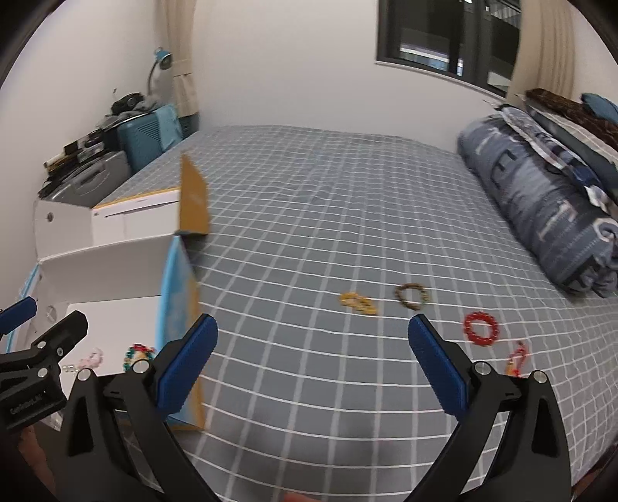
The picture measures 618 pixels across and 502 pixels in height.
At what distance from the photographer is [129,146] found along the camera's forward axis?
757 millimetres

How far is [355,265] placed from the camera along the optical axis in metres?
0.437

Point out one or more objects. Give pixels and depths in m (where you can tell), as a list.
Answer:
- grey checked bed cover [309,216]: 0.568 m
- yellow bracelet [358,303]
- red bracelet [481,328]
- dark brown bracelet [412,296]

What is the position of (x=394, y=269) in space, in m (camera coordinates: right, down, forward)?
(0.149, 0.036, 0.432)

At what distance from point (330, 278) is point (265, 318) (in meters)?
0.134

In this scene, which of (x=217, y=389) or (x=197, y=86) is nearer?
(x=217, y=389)

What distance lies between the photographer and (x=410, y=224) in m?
0.571

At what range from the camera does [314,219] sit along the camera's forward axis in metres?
0.561

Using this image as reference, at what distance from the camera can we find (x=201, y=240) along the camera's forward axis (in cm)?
46.7

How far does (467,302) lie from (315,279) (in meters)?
0.283

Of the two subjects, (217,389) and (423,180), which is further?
(423,180)

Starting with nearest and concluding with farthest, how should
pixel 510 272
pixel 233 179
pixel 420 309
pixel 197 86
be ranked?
pixel 420 309
pixel 510 272
pixel 233 179
pixel 197 86

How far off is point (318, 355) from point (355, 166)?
0.724 metres

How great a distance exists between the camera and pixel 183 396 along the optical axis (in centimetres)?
6.7

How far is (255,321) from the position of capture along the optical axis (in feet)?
1.065

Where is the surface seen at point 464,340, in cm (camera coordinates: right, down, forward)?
(23.4, 14.1, 30.2)

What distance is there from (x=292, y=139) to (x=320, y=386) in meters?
0.976

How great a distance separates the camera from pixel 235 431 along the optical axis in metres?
0.203
